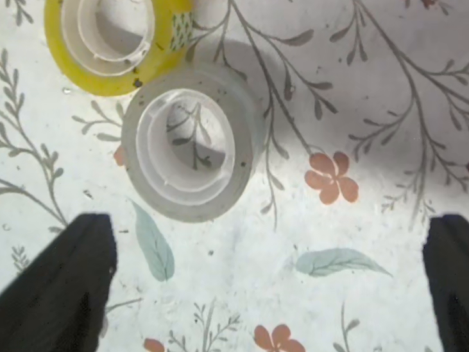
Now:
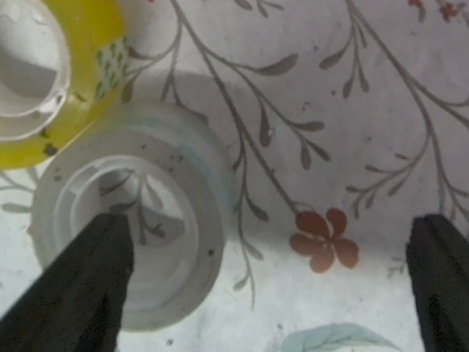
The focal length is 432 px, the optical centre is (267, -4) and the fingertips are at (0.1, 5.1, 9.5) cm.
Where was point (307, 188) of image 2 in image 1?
[318, 134]
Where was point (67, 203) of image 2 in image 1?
[146, 123]
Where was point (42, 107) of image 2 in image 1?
[131, 56]
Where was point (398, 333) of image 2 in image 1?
[389, 260]
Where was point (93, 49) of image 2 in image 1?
[170, 14]
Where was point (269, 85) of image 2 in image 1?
[291, 52]
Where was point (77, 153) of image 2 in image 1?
[155, 87]
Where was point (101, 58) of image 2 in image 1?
[175, 21]
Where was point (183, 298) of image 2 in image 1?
[222, 198]
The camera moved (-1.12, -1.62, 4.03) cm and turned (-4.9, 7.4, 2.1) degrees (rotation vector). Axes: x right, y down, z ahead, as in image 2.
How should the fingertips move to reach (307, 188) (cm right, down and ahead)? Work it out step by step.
Same point in image 1: (318, 134)
Lens distortion: small
Corrected for the turn = (318, 134) rotated by (4.9, -7.4, -2.1) degrees = (266, 93)
Disparity in y = 93 - 188 = -95 px
Pixels from centre = 93 - (-4) = 97 px
Depth = (focal length * move down - pixels from centre * move ahead) / disparity = (432 * (-1.62) - 97 * 4.03) / (-95) = (-699.84 - 390.91) / (-95) = -1090.75 / (-95) = 11.5 cm
Right of the camera ≈ 1.1 cm
Down from the camera ≈ 4.8 cm
Offset = (right, down, depth) - fingertips = (1.1, 4.8, 11.5) - (0.1, 5.1, 9.5) = (1.0, -0.3, 2.0) cm
Between the fingers? no
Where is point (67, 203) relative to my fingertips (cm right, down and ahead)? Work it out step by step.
Same point in image 1: (146, 123)
Lens distortion: small
Corrected for the turn = (146, 123) rotated by (4.9, -7.4, -2.1) degrees = (91, 94)
Disparity in y = 94 - 203 = -109 px
Pixels from centre = 94 - (-4) = 98 px
Depth = (focal length * move down - pixels from centre * move ahead) / disparity = (432 * (-1.62) - 98 * 4.03) / (-109) = (-699.84 - 394.94) / (-109) = -1094.78 / (-109) = 10.0 cm
Right of the camera ≈ -4.7 cm
Down from the camera ≈ 4.5 cm
Offset = (right, down, depth) - fingertips = (-4.7, 4.5, 10.0) - (0.1, 5.1, 9.5) = (-4.8, -0.6, 0.5) cm
Between the fingers? maybe
